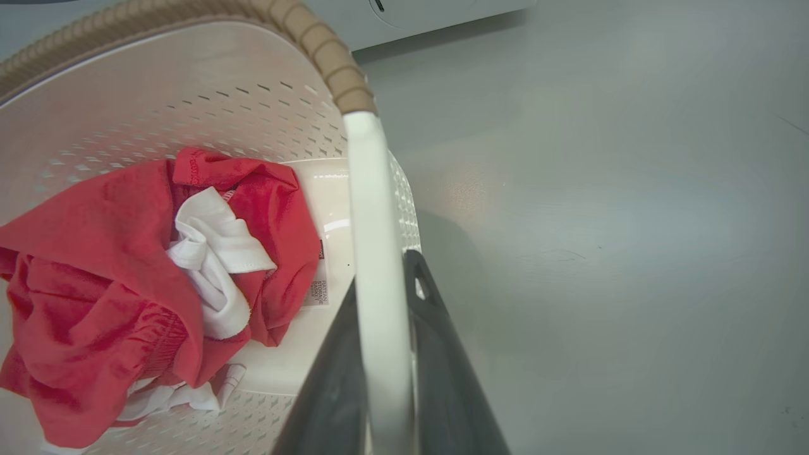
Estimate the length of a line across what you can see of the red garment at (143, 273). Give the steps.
True size: about 14.1 cm
Edges: (92, 179), (202, 383)
Apparent size = sqrt((202 - 92)^2 + (383 - 179)^2) = 232 px
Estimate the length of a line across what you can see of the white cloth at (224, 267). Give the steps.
True size: about 8.4 cm
Edges: (192, 196), (248, 317)
Apparent size = sqrt((248 - 192)^2 + (317 - 196)^2) = 133 px
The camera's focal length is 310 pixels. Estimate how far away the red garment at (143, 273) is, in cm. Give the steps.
Distance from the camera = focal length * true size / apparent size = 310 * 14.1 / 232 = 18.8 cm
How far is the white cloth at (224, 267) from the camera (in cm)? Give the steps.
Distance from the camera = focal length * true size / apparent size = 310 * 8.4 / 133 = 19.6 cm
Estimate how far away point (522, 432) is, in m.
0.206
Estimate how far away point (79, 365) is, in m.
0.167
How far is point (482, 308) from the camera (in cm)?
22.4
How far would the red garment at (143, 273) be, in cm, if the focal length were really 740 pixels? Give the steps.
Distance from the camera = focal length * true size / apparent size = 740 * 14.1 / 232 = 45.0 cm
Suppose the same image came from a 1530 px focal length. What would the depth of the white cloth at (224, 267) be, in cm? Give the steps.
Distance from the camera = focal length * true size / apparent size = 1530 * 8.4 / 133 = 96.6 cm
